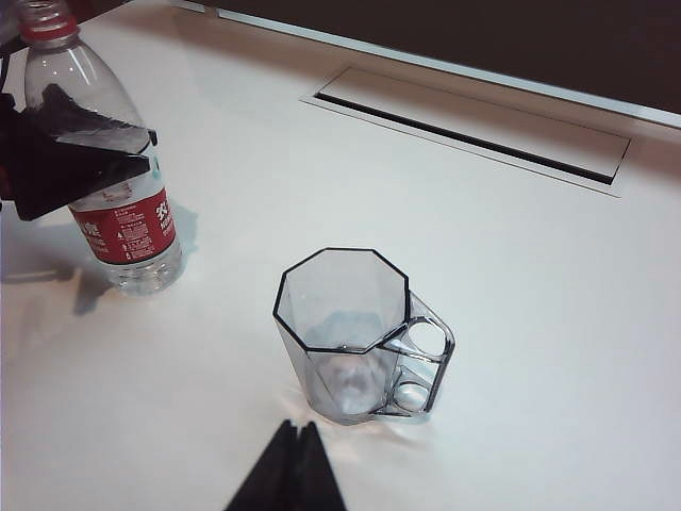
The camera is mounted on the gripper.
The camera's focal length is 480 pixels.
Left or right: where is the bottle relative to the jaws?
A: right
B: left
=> B
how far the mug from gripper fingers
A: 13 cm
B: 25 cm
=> B
